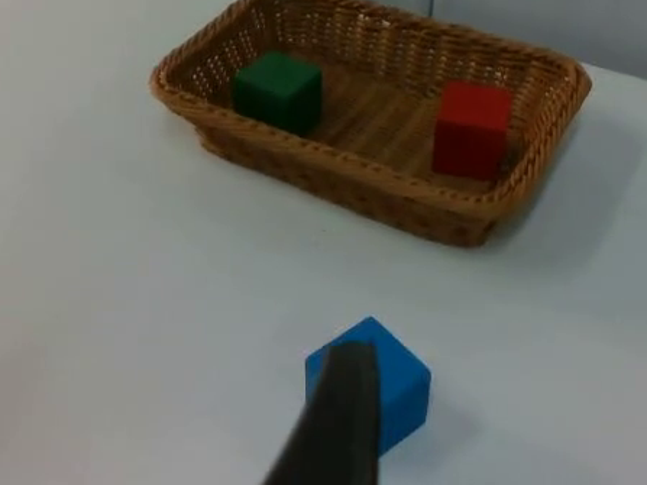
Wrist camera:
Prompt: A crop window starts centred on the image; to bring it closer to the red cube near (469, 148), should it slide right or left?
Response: right

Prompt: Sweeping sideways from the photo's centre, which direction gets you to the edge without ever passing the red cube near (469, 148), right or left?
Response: left

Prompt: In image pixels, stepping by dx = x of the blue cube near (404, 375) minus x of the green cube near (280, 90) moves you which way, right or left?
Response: right

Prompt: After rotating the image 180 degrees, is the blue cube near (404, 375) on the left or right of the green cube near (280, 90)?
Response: left

